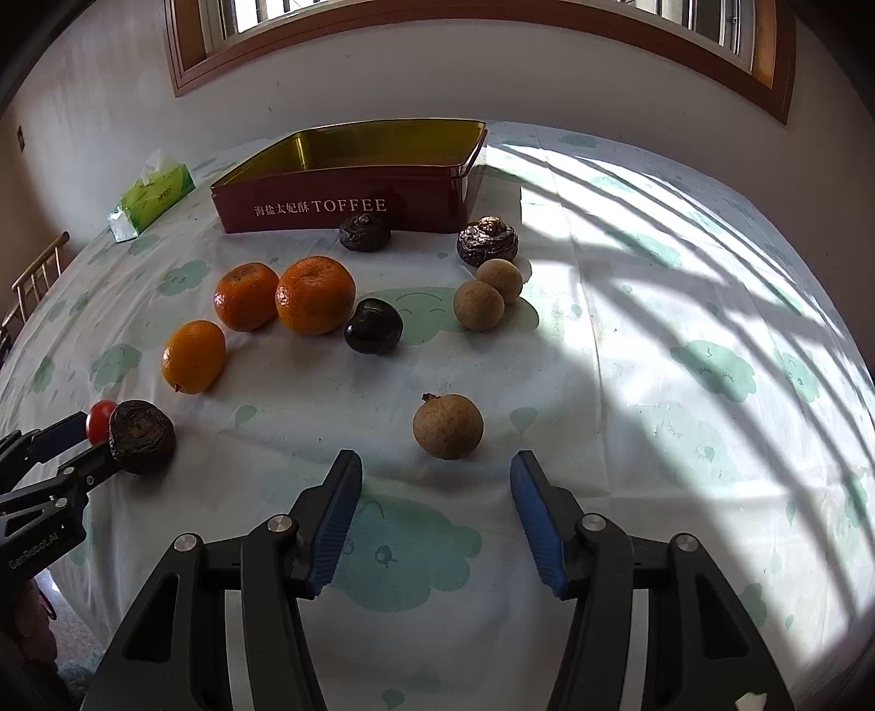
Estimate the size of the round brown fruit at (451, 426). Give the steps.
True size: about 2.5 cm
Opposite edges: (413, 426), (483, 427)
Size in pixels = sqrt((483 - 413)^2 + (427 - 426)^2) = 70 px
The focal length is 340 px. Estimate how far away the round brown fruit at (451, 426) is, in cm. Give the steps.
Depth = focal length * true size / size in pixels = 340 * 2.5 / 70 = 12.1 cm
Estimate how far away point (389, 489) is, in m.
0.122
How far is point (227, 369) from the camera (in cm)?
15.8
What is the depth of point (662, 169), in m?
0.364
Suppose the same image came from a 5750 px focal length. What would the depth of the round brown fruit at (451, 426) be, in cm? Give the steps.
Depth = focal length * true size / size in pixels = 5750 * 2.5 / 70 = 205.4 cm
